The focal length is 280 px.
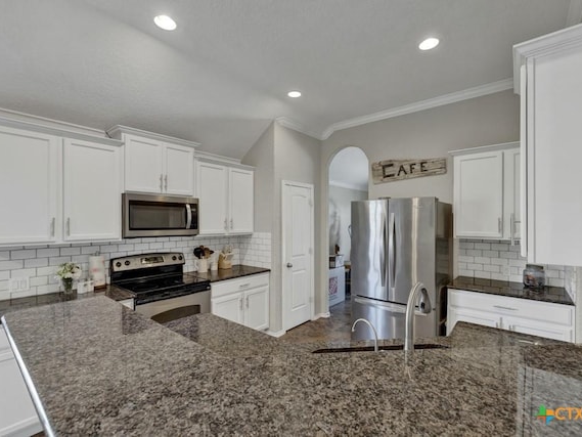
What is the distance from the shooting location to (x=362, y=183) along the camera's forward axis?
26.0 feet

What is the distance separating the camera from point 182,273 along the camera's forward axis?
11.5 ft

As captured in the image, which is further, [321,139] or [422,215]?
[321,139]

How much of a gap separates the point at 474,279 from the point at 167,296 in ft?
10.6

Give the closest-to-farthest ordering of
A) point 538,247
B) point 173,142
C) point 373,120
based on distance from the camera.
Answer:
point 538,247
point 173,142
point 373,120

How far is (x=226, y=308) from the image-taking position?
328cm

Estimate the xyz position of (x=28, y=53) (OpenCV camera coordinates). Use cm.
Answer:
(-196, -123, 217)

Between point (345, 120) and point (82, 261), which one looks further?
point (345, 120)

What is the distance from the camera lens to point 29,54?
218 cm

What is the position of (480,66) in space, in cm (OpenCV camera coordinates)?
(185, -149, 268)

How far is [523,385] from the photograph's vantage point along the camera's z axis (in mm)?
646

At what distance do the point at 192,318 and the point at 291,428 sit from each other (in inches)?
47.1

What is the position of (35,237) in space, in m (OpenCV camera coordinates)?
(-2.02, 0.15, 2.30)

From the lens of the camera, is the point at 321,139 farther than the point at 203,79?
Yes

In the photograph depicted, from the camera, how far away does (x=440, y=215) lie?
2.77m

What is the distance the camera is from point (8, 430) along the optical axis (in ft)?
6.56

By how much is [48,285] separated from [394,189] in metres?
3.87

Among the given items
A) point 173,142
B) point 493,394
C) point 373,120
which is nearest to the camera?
point 493,394

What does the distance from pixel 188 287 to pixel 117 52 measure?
2.18m

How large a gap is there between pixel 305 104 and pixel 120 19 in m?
2.05

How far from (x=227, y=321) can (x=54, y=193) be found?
1.99 m

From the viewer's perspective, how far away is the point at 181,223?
10.4ft

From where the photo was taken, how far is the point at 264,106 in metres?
3.50
